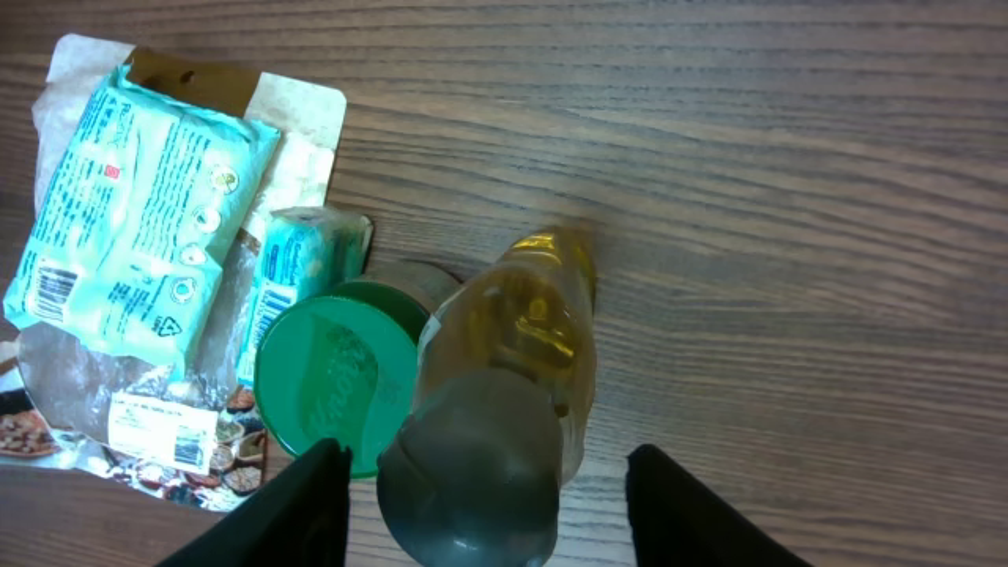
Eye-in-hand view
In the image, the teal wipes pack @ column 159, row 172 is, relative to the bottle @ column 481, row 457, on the left.
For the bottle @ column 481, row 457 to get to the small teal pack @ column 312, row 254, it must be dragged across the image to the left.
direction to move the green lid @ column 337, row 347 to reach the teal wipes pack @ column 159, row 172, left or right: left
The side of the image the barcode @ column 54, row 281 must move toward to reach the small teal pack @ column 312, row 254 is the right.
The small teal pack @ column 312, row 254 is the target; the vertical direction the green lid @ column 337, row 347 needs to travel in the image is up.
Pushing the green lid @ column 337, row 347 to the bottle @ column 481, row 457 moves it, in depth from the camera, closer
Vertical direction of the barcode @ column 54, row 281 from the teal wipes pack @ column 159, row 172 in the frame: down
